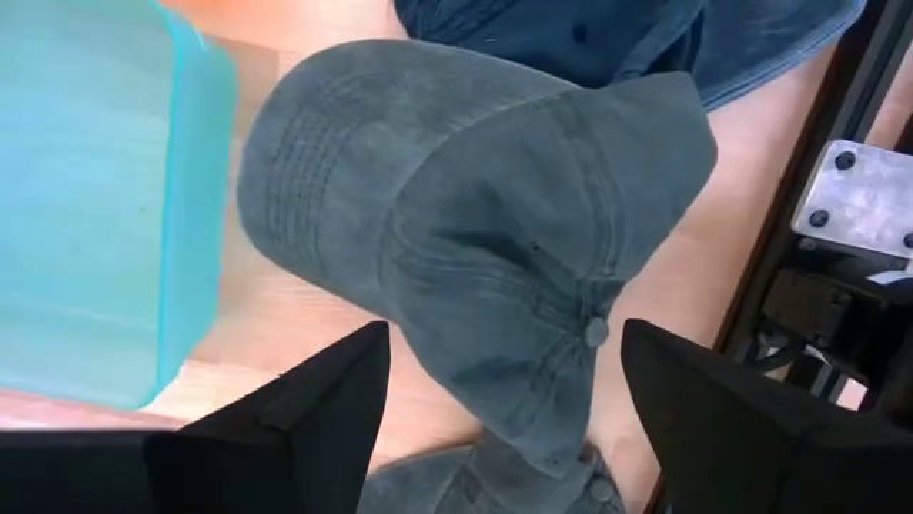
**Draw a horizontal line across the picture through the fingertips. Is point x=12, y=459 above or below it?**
below

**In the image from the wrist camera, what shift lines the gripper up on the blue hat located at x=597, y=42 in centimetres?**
right 5.5cm, then up 7.6cm

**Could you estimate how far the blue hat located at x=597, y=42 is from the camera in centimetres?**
21.7cm

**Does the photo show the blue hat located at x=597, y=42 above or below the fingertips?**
above

